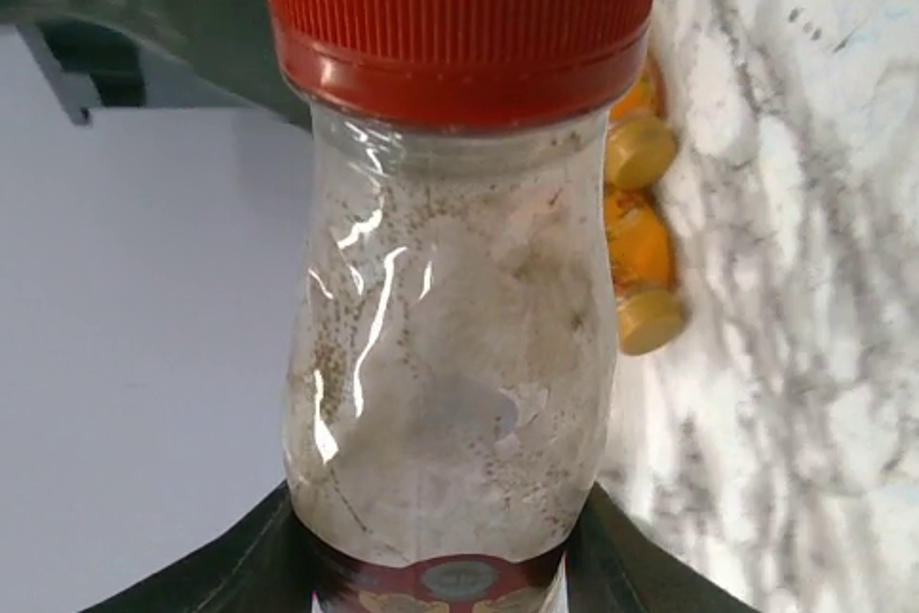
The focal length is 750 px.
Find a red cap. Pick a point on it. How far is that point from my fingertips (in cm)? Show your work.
Where the fingertips would meet: pixel (444, 494), depth ≈ 14.9 cm
Red cap: pixel (415, 29), depth ≈ 6.6 cm
Forward = object depth - fingertip depth = 6.6 - 14.9 = -8.3 cm
Right of the fingertips ≈ 0.1 cm
Down from the fingertips ≈ -5.2 cm
Straight-line distance = sqrt(forward^2 + right^2 + down^2) = sqrt((-8.3)^2 + 0.1^2 + (-5.2)^2) = 9.8 cm
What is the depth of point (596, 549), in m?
0.105
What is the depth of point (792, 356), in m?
0.357
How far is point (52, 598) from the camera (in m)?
0.636
